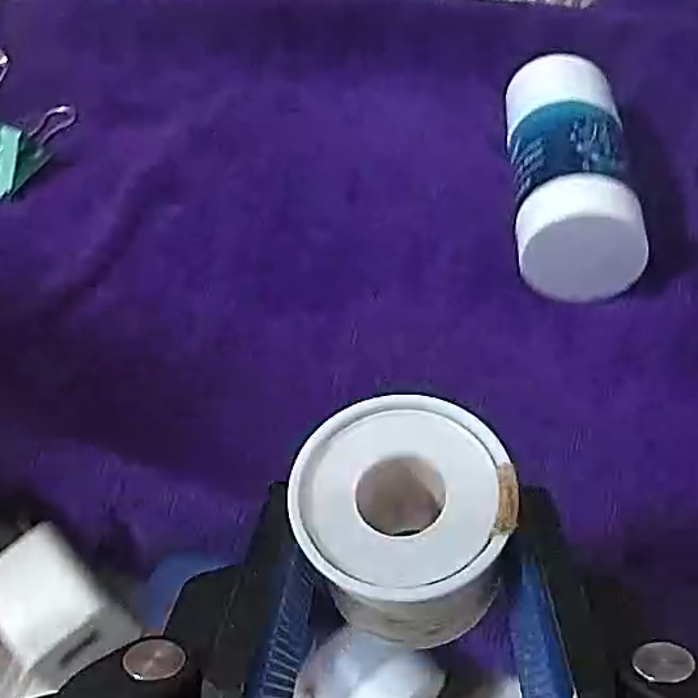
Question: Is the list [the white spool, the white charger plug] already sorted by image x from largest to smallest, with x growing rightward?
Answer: yes

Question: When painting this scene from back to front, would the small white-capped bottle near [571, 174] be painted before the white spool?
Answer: yes

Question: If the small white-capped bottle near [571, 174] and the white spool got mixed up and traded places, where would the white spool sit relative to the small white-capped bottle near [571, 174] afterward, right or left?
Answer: right

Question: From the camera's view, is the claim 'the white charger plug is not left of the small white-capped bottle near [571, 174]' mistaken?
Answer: yes

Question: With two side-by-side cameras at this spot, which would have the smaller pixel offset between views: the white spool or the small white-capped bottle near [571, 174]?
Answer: the small white-capped bottle

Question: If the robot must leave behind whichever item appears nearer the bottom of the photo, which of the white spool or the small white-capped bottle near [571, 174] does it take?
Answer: the small white-capped bottle

